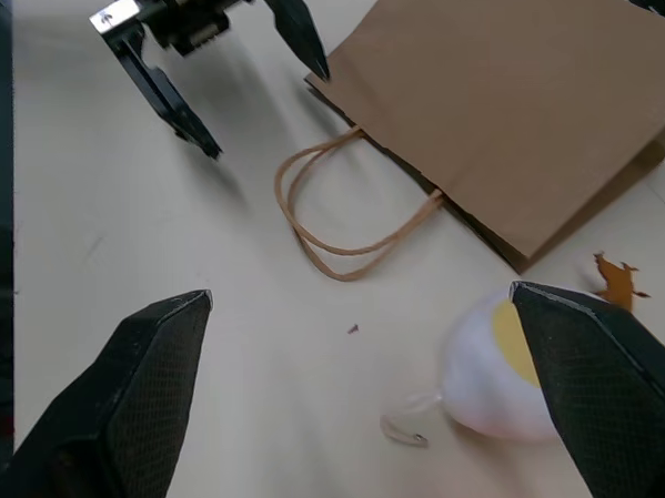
Input: How far from the camera would you say the spot at pixel (121, 371) is?
Output: 0.063 m
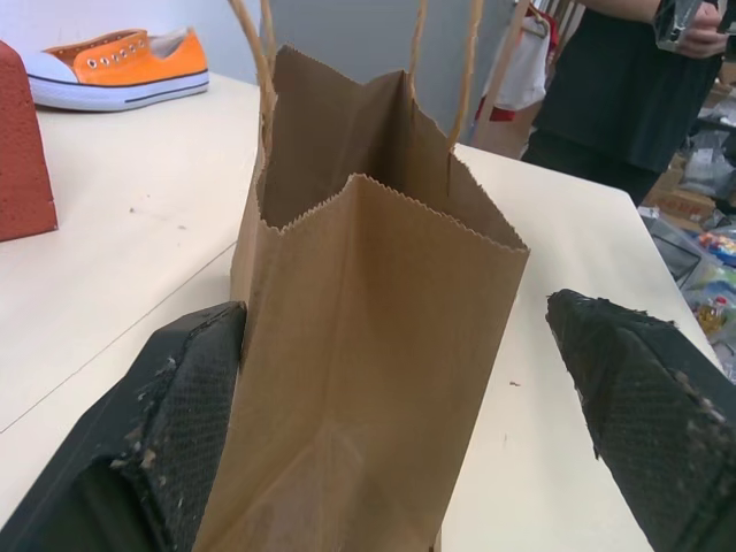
Input: How far from the camera would you say the spot at pixel (345, 262) is?
Output: 0.119 m
